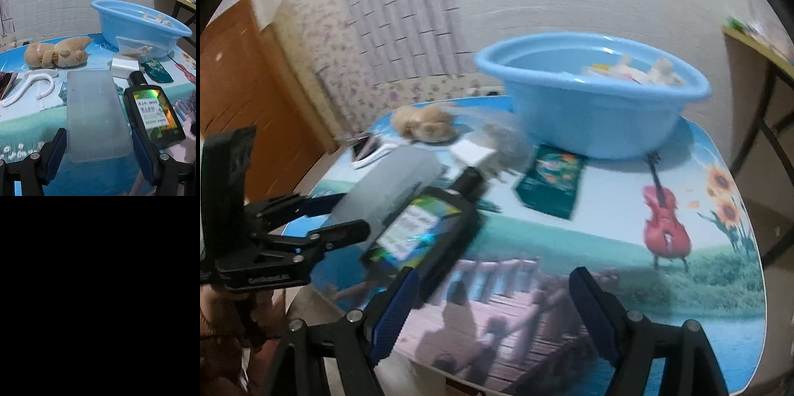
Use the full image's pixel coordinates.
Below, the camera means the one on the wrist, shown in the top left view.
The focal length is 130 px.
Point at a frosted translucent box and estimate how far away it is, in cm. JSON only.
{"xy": [96, 112], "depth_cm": 12.5}
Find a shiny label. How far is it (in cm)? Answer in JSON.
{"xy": [154, 112], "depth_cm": 14.4}
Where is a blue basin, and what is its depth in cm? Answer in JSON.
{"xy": [140, 26], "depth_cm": 18.7}
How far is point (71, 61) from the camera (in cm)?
19.7
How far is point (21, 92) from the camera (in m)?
0.166
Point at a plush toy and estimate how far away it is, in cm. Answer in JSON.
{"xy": [58, 55], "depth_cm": 18.9}
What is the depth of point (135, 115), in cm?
14.0
